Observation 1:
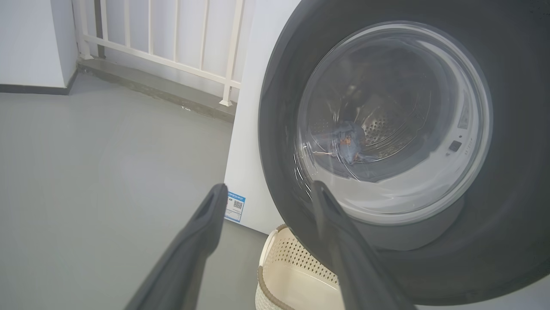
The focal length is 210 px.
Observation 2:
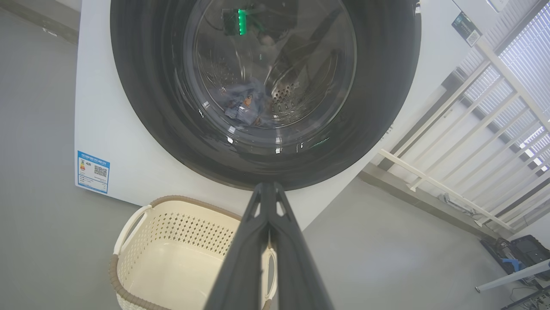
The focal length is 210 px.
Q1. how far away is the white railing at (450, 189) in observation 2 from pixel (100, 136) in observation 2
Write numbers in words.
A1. Two hundred twelve centimetres

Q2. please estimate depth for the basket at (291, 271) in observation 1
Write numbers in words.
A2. Fifty-seven centimetres

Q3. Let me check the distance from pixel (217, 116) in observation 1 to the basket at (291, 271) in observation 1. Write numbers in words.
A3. Ninety-six centimetres

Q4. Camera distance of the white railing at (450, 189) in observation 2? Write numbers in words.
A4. One hundred fifty-nine centimetres

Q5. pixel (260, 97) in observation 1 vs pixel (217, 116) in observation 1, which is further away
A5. Pixel (217, 116) in observation 1

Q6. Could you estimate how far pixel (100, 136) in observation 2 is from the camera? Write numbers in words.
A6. Forty-one centimetres

